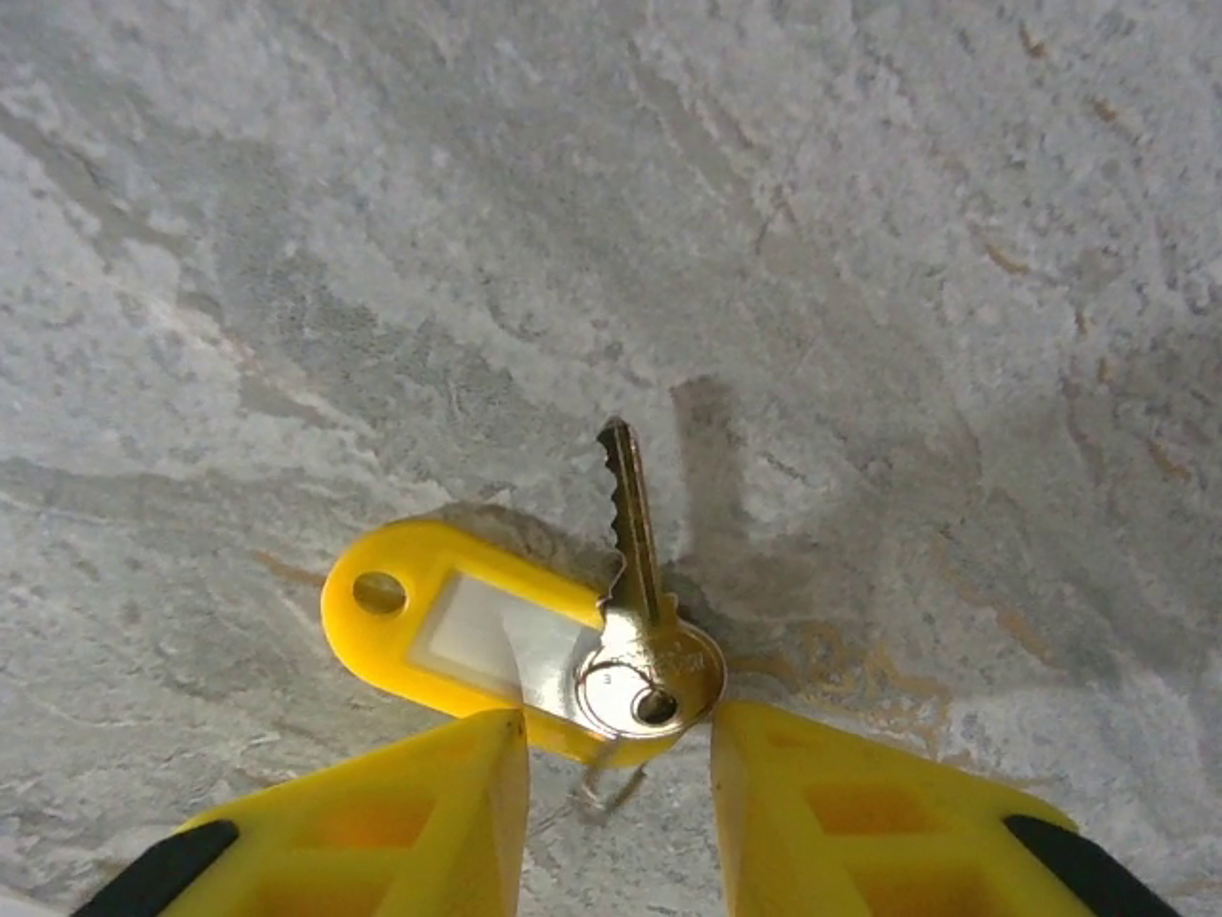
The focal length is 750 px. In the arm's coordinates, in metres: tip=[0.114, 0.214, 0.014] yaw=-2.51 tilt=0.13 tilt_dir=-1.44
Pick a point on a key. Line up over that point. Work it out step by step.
Key: pixel (634, 583)
Spot straight below the gripper: (621, 741)
Gap right in the image ≈ 0.002 m
Gap up in the image ≈ 0.022 m
Image right, in the arm's axes = (cos(yaw), sin(yaw)) = (cos(-2.51), sin(-2.51)) = (-0.807, -0.590)
Image up, in the arm's axes = (-sin(yaw), cos(yaw)) = (0.590, -0.807)
Move = gap right · image right + gap up · image up = 0.002 · (-0.807, -0.590) + 0.022 · (0.590, -0.807) = (0.011, -0.019) m
Target = tip + move = (0.114, 0.214) + (0.011, -0.019) = (0.125, 0.195) m
Length of the move = √(0.011² + (-0.019)²) = 0.022 m
Lined up already (within 0.02 m)? 0.022 ≥ 0.02, so no
